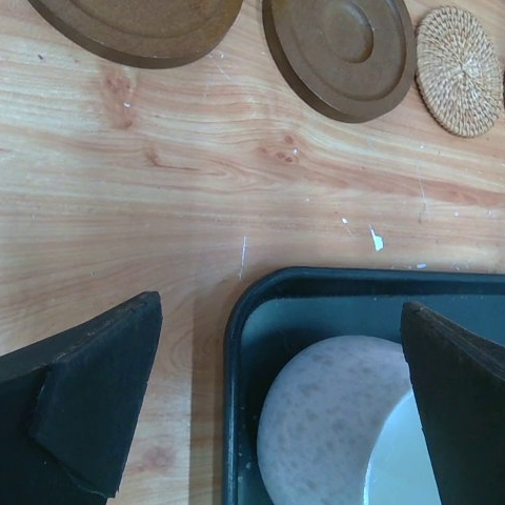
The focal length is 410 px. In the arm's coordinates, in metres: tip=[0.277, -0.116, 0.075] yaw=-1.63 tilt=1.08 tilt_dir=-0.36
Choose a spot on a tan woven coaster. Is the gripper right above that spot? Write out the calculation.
Tan woven coaster: at (458, 62)
Where the gripper would land: (233, 306)
Offset right in the image ≈ 0.174 m
Offset up in the image ≈ 0.183 m
Image right, in the arm's axes = (cos(yaw), sin(yaw)) = (cos(-1.63), sin(-1.63)) = (-0.059, -0.998)
Image up, in the arm's axes = (-sin(yaw), cos(yaw)) = (0.998, -0.059)
Move = offset right × image right + offset up × image up = 0.174 × (-0.059, -0.998) + 0.183 × (0.998, -0.059) = (0.172, -0.184) m
New position = tip + move = (0.277, -0.116) + (0.172, -0.184) = (0.449, -0.300) m
Length of the move = √(0.172² + (-0.184)²) = 0.252 m
Lined up (within 0.02 m)? 0.252 ≥ 0.02, so no
